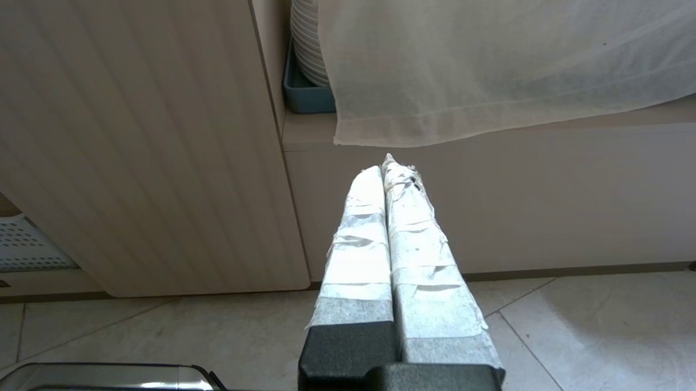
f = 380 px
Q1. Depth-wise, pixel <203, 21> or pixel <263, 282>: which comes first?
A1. Pixel <203, 21>

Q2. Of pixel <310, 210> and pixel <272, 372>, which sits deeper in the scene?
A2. Pixel <272, 372>

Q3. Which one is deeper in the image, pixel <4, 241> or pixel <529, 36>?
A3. Pixel <4, 241>

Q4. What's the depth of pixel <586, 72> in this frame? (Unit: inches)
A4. 19.2 inches

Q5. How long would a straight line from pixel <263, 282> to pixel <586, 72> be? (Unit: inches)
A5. 24.8 inches

